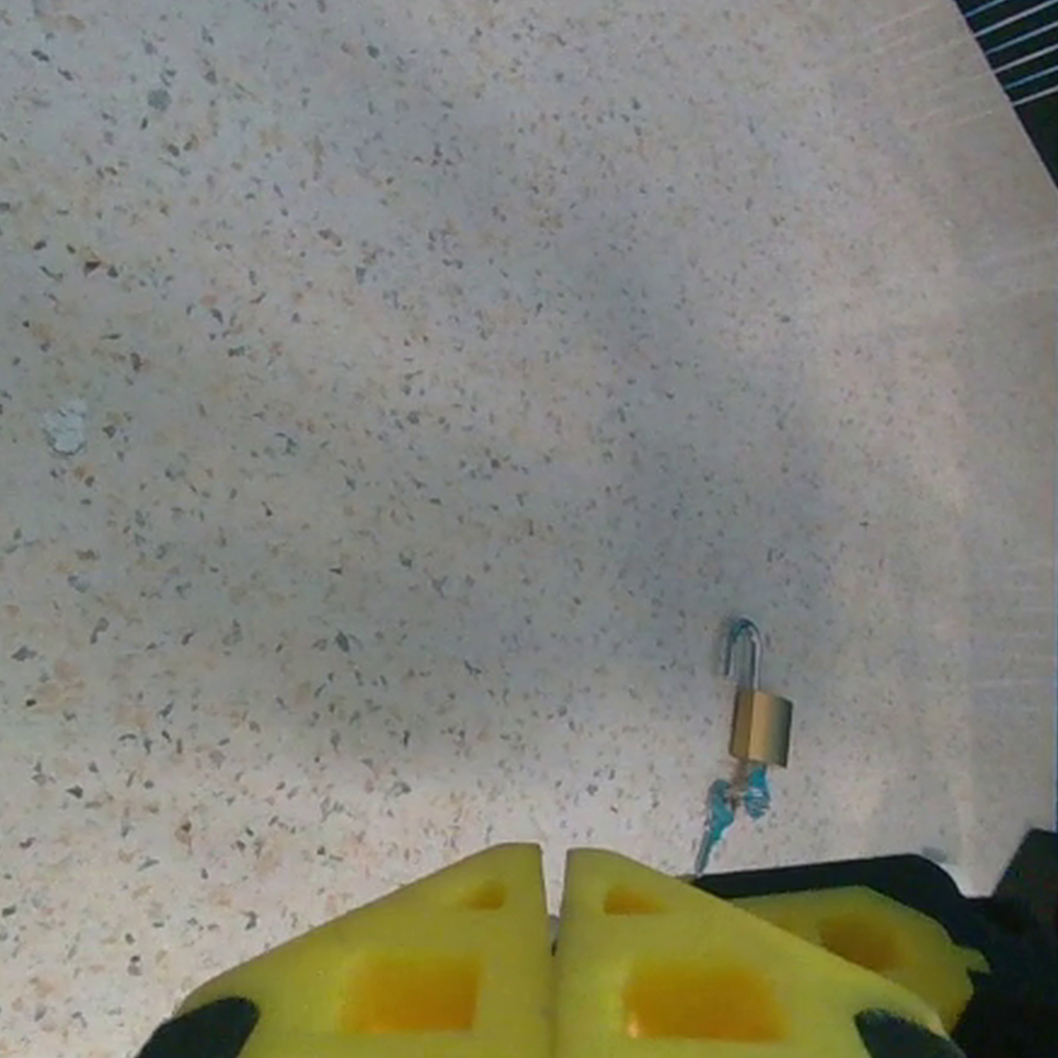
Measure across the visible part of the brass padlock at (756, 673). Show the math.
True size ≈ 4.8 cm
Opposite edges: (753, 622), (762, 760)
Apparent size = √((762 − 753)² + (760 − 622)²) = 138 px
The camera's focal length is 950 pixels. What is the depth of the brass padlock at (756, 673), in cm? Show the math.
Depth = focal length × true size ÷ apparent size = 950 × 4.8 ÷ 138 = 33.0 cm
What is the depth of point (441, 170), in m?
0.243
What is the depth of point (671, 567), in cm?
31.0
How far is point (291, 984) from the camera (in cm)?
6.6
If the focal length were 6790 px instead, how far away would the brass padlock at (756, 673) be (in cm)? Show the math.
Depth = focal length × true size ÷ apparent size = 6790 × 4.8 ÷ 138 = 236.2 cm
